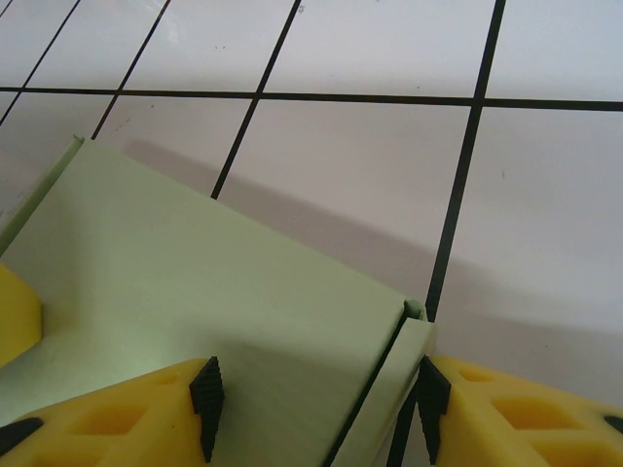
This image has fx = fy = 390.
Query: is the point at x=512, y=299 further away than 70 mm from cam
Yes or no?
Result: yes
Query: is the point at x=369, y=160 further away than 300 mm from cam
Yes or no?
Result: no
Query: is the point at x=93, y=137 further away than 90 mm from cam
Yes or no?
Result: yes
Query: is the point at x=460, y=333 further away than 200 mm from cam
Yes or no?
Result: no
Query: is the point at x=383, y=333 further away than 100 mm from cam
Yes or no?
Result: no
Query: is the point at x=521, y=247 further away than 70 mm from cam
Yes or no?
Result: yes
